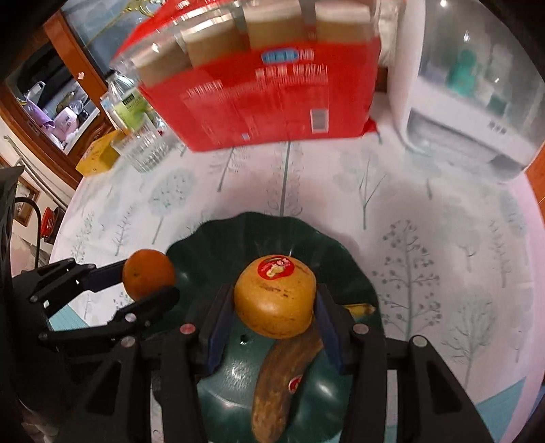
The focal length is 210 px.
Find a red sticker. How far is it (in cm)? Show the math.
Pixel: (276, 267)
Edge pixels: (257, 271), (293, 263)
Size in the image = √((293 − 257)² + (271 − 263)²) = 37 px
Actual size ≈ 2.0 cm
Depth = focal length × actual size / size in the image = 210 × 2.0 / 37 = 11.4 cm
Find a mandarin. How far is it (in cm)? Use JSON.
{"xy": [148, 278], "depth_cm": 12.7}
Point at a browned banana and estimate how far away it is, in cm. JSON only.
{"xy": [283, 382], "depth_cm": 12.6}
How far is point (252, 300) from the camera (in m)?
0.105
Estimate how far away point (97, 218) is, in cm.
30.8
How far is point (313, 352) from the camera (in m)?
0.135
